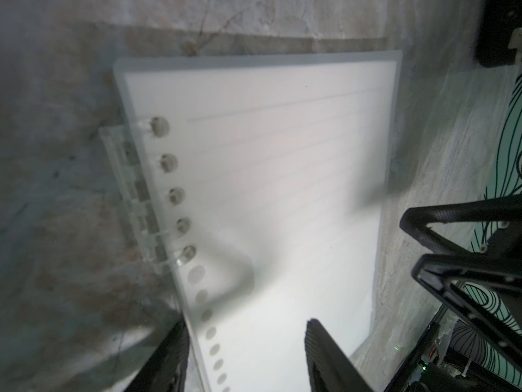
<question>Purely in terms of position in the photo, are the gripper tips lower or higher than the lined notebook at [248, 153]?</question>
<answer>lower</answer>
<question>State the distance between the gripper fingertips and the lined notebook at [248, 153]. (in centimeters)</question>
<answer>6.9</answer>
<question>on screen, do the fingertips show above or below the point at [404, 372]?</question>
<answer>above</answer>
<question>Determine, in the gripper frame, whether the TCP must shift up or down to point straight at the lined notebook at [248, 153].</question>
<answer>up</answer>
